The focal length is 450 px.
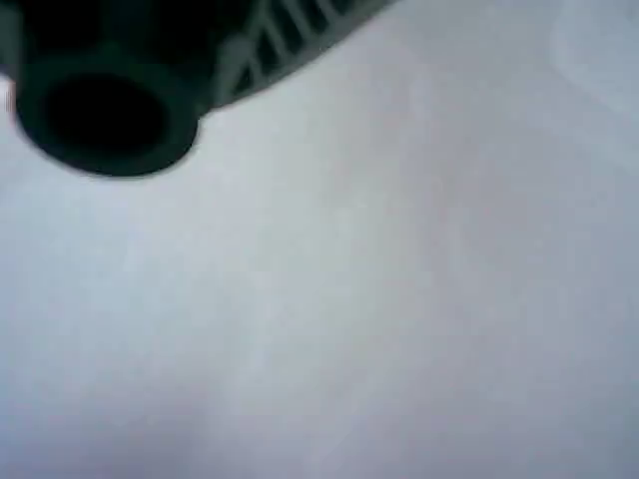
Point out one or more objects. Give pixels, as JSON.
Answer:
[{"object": "black sleeve", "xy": [100, 115]}]

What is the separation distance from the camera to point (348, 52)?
0.552ft

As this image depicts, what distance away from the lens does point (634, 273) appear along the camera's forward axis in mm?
203
